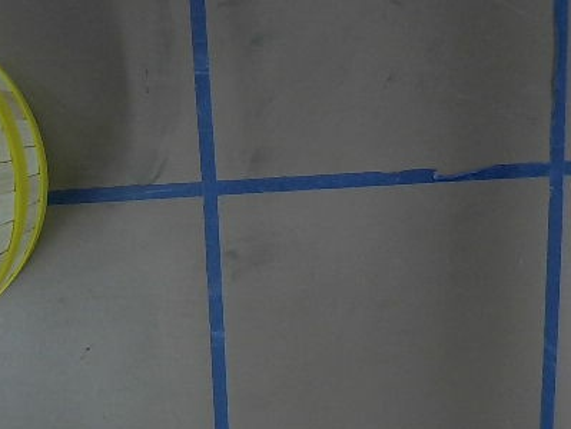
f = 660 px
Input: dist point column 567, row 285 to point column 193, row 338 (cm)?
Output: ~26.5 cm
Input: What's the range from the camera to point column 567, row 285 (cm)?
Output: ~48.2 cm
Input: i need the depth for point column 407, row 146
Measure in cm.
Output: ~45.6 cm
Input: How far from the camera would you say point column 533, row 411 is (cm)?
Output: ~49.3 cm
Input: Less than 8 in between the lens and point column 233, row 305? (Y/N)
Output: N
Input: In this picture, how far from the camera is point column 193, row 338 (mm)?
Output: ~462 mm
